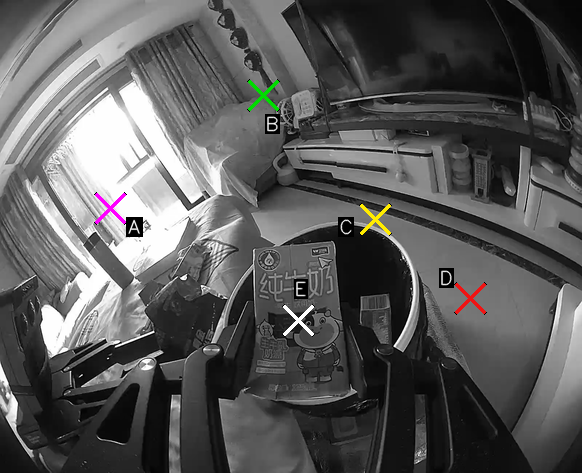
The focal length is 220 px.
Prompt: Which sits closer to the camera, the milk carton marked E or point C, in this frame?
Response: The milk carton marked E.

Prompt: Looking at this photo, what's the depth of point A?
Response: Approx. 2793 millimetres.

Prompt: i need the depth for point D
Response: Approx. 549 millimetres.

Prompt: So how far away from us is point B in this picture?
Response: Approx. 1730 millimetres.

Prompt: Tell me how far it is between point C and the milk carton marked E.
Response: Approx. 1026 millimetres.

